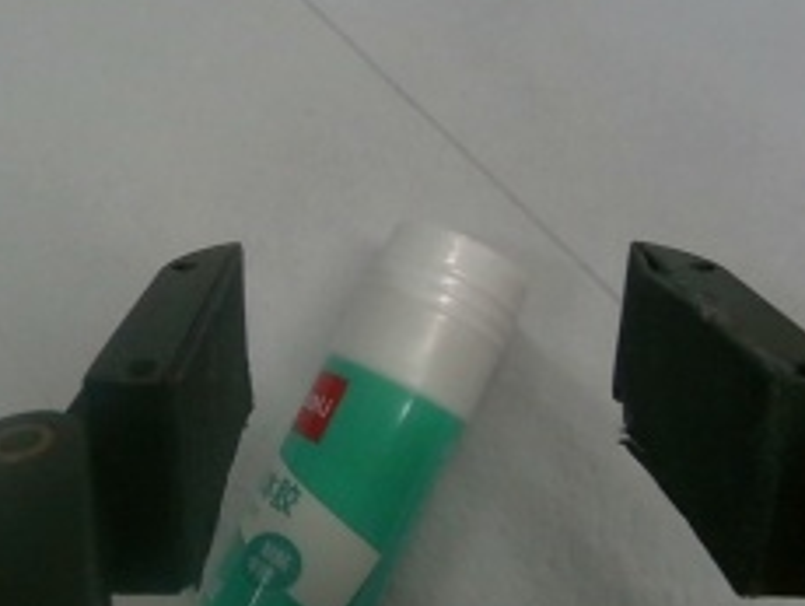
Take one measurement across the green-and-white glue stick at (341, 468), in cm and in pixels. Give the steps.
Physical span ≈ 2.3 cm
Edge pixels: (283, 440), (422, 507)
Span in pixels = √((422 - 283)² + (507 - 440)²) = 154 px
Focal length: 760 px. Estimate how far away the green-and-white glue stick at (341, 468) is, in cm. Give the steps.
Depth = focal length × physical span / span in pixels = 760 × 2.3 / 154 = 11.4 cm
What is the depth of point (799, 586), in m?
0.073
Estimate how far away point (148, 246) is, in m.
0.151
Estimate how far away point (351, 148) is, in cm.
15.4
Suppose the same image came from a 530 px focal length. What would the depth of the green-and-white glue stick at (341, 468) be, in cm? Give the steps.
Depth = focal length × physical span / span in pixels = 530 × 2.3 / 154 = 7.9 cm
